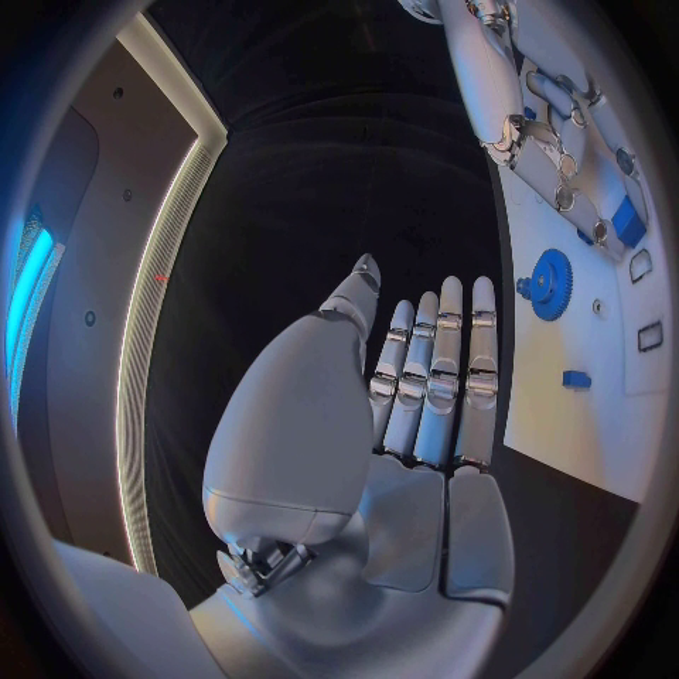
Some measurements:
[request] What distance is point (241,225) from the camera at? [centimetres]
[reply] 80.3 centimetres
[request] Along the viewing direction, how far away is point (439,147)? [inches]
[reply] 23.5 inches
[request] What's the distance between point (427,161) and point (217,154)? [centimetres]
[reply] 153.9 centimetres
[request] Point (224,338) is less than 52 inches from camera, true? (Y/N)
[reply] Y
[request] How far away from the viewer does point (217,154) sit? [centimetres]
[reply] 106.6 centimetres
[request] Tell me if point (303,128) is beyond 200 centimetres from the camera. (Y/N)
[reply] N
